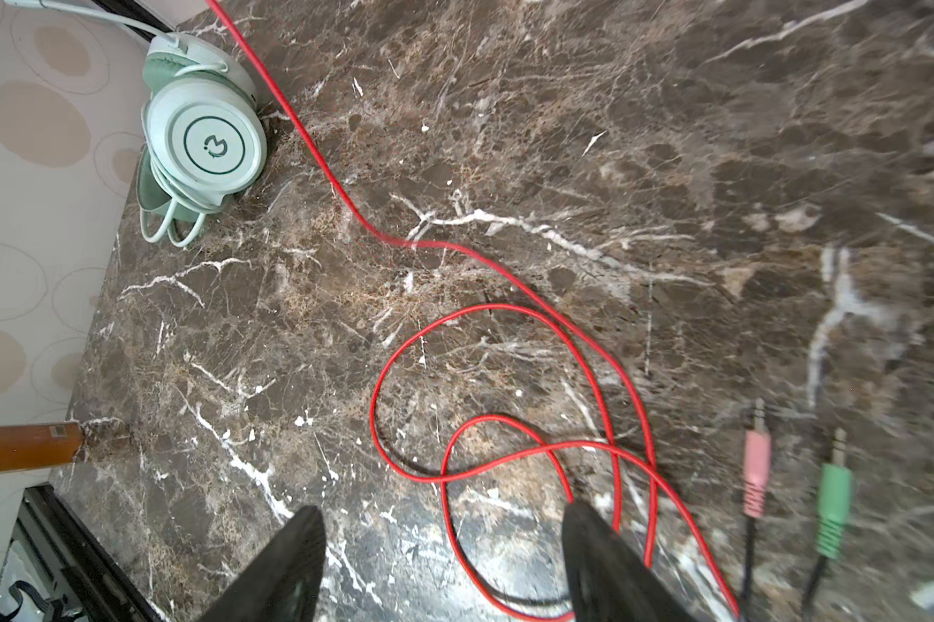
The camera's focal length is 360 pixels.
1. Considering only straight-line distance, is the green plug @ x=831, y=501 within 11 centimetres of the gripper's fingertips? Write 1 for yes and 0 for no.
0
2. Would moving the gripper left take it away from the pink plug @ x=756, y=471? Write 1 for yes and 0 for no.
1
